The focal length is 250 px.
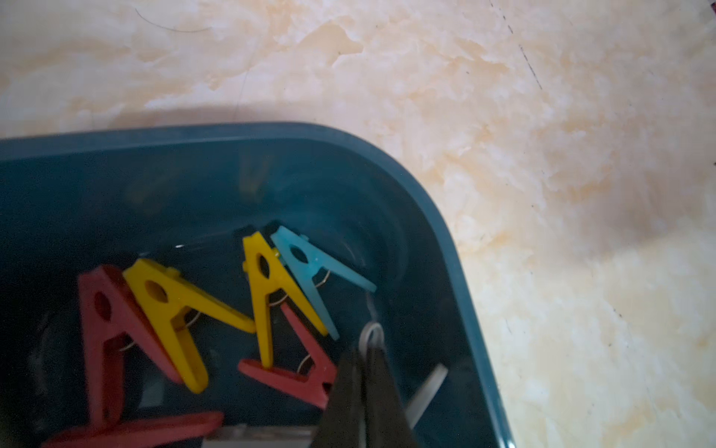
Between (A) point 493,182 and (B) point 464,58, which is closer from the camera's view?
(A) point 493,182

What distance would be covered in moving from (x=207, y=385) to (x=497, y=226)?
182 millimetres

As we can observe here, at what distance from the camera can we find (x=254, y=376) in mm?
107

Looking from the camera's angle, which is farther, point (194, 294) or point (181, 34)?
point (181, 34)

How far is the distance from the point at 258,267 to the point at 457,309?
84 millimetres

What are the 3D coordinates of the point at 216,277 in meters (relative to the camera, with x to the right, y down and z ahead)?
(-0.067, 0.025, 0.117)

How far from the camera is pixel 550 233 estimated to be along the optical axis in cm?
18.2

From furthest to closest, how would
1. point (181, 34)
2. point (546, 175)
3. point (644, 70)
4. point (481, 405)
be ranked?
point (644, 70)
point (546, 175)
point (181, 34)
point (481, 405)

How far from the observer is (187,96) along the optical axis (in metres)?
0.14

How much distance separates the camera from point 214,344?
11.1cm

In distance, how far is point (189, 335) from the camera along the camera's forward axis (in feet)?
0.35

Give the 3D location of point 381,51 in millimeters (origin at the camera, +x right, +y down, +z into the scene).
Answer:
(15, -116, 183)

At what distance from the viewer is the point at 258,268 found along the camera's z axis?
0.369 feet

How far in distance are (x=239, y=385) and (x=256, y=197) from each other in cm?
7.7

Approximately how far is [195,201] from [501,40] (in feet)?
0.86

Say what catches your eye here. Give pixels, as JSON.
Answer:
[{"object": "grey clothespin", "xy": [371, 334]}, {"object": "part-filled storage box", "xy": [271, 130]}]

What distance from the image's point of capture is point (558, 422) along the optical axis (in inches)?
5.84

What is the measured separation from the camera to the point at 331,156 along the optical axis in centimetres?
9.0
